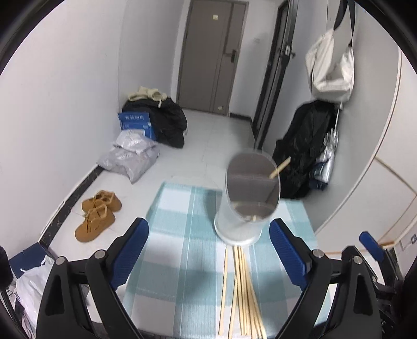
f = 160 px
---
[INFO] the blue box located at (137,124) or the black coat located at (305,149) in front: black coat
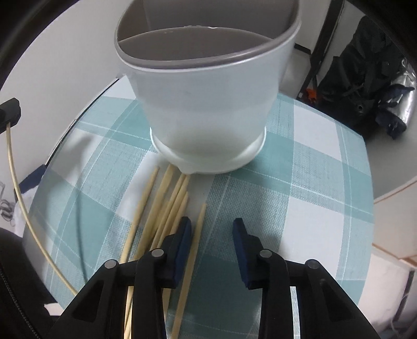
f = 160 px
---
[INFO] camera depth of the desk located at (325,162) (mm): 140
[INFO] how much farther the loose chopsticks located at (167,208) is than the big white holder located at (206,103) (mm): 52
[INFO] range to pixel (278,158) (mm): 140
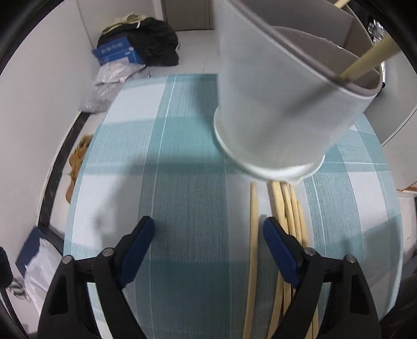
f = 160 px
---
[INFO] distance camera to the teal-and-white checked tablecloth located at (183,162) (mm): 121
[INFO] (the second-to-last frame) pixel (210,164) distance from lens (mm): 119
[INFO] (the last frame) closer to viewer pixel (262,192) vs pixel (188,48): pixel (262,192)
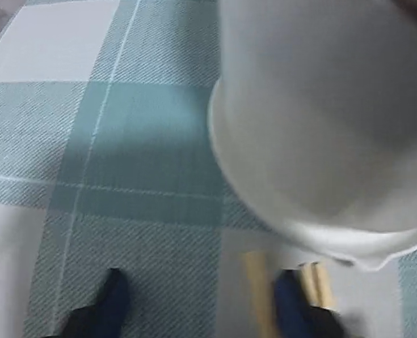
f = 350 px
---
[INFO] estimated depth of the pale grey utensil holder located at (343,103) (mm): 62
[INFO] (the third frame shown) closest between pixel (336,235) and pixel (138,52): pixel (336,235)
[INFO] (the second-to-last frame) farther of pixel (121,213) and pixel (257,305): pixel (121,213)
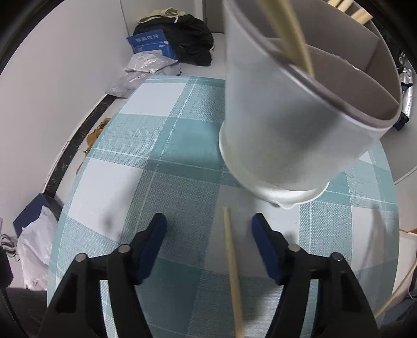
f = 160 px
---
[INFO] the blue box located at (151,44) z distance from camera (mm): 741
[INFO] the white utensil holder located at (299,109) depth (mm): 47
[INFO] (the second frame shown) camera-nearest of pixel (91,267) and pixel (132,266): pixel (132,266)
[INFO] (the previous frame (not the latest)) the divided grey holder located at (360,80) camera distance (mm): 55
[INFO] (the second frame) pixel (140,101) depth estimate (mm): 75
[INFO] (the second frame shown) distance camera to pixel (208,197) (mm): 124
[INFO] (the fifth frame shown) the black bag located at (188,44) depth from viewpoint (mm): 771
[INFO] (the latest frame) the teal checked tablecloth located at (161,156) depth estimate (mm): 144
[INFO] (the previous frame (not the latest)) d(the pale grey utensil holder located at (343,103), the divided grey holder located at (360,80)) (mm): 8
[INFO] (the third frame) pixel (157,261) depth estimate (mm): 89
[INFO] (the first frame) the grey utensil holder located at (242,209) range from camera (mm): 266
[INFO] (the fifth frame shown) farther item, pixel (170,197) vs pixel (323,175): pixel (170,197)
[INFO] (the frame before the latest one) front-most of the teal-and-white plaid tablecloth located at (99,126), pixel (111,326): pixel (111,326)
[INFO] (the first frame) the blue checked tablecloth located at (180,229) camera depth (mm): 317
